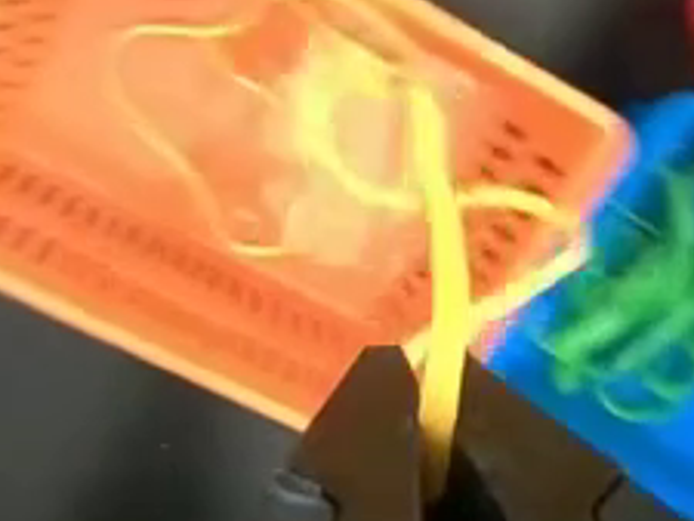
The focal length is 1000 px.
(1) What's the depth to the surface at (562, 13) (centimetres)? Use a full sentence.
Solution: The surface at (562, 13) sits 28.7 cm from the camera.
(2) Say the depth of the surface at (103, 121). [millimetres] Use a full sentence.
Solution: The surface at (103, 121) sits 286 mm from the camera.
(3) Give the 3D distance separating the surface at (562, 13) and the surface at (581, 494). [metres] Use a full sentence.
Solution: The distance separating the surface at (562, 13) and the surface at (581, 494) is roughly 0.236 m.
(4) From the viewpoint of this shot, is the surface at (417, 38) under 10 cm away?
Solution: No.
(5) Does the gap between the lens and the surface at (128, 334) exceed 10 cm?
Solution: Yes.
